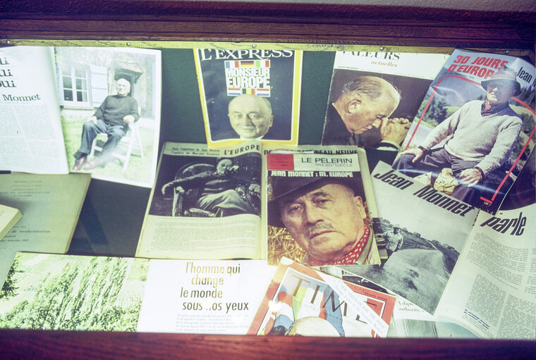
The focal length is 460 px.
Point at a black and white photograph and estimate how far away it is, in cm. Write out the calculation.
Position in the image: (206, 187)
Edge pixels: (154, 191), (259, 182)
Size in pixels = √((259 - 154)² + (191 - 182)²) = 105 px
Real size ≈ 21.0 cm
Distance = focal length × real size / size in pixels = 460 × 21.0 / 105 = 92.0 cm
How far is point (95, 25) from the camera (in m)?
0.77
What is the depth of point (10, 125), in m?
0.90
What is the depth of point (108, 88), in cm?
88.5
